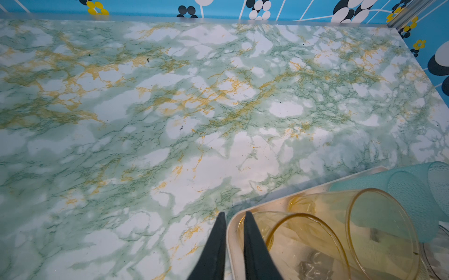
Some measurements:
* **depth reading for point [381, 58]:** 504 mm
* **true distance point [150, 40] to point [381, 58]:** 683 mm
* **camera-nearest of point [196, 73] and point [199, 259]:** Point [199, 259]
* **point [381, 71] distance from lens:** 480 mm
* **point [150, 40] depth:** 347 mm
